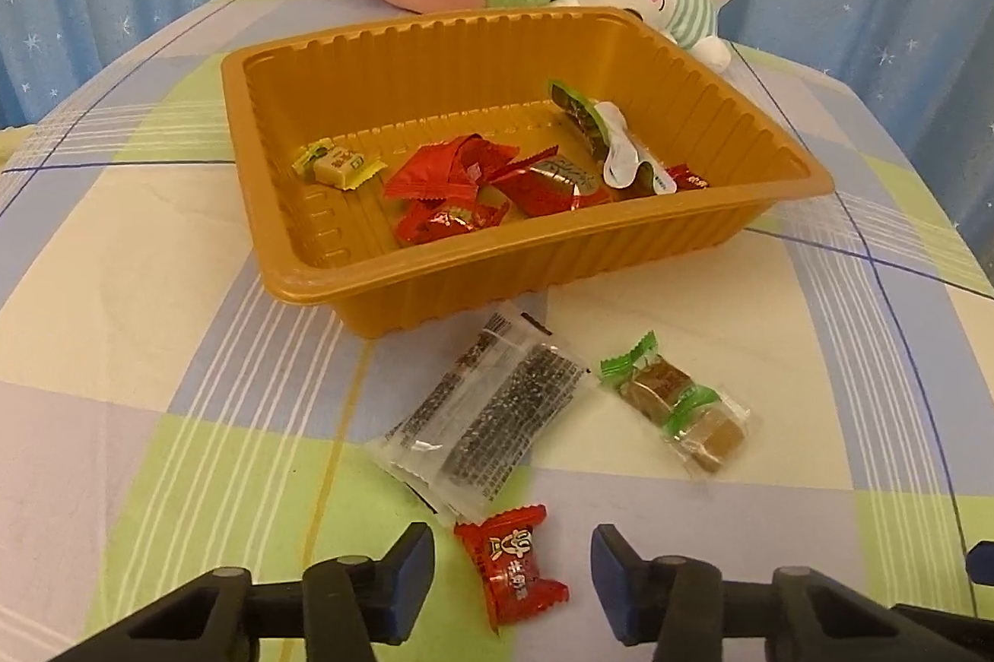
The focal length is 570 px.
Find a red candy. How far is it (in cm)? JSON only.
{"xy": [499, 546], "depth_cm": 17.7}
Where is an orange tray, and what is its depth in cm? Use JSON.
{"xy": [389, 89], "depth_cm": 30.2}
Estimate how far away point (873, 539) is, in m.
0.207
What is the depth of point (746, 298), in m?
0.280
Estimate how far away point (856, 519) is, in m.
0.213
